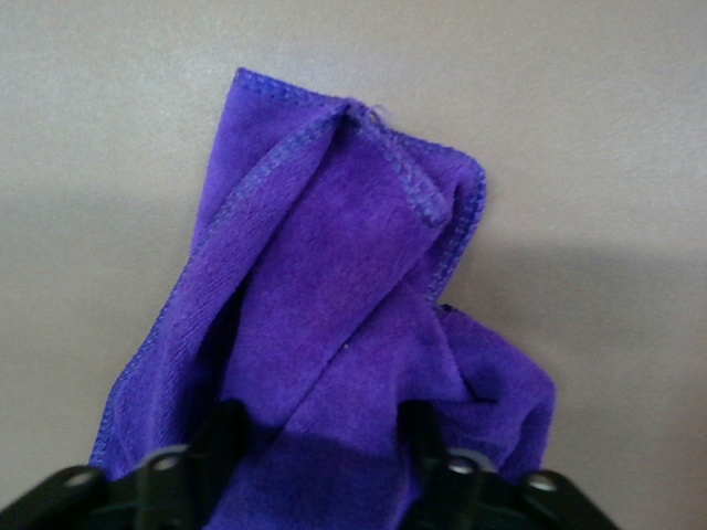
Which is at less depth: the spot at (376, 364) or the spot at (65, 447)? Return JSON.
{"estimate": "spot at (376, 364)"}
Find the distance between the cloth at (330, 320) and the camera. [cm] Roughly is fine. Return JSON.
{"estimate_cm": 12}
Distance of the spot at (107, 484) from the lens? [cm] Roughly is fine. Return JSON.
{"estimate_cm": 11}
